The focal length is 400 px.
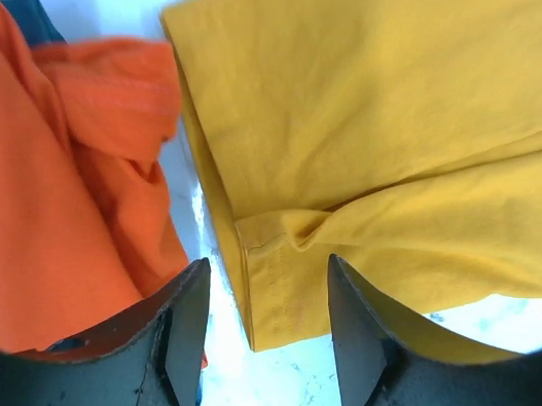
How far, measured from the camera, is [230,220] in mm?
229

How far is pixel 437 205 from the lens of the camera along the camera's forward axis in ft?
0.768

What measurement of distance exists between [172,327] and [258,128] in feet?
0.495

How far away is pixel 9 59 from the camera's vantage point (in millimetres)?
146

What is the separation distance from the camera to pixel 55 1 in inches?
8.37

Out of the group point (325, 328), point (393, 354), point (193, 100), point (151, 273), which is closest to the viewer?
point (393, 354)

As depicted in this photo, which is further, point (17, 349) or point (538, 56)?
point (538, 56)

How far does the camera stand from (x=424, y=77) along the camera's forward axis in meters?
0.229

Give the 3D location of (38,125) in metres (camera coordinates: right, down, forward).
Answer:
(-0.085, -0.028, 0.148)

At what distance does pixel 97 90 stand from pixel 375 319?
13.4 cm

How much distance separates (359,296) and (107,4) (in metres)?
0.201

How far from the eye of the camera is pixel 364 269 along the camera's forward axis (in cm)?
23.6

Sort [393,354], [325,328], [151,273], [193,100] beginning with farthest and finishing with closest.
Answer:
[325,328], [193,100], [151,273], [393,354]

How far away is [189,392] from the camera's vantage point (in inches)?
4.24

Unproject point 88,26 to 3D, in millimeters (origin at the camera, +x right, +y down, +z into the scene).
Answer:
(-96, -94, 215)

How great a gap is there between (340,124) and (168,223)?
0.355 ft

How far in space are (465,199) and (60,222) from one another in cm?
21.4

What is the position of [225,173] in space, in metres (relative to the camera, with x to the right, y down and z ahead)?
(-0.025, -0.016, 0.221)

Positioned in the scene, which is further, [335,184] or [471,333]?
[471,333]

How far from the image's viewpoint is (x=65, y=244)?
0.509ft

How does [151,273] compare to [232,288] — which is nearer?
[151,273]

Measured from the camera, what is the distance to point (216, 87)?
0.219m

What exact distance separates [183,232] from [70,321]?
8.2 cm
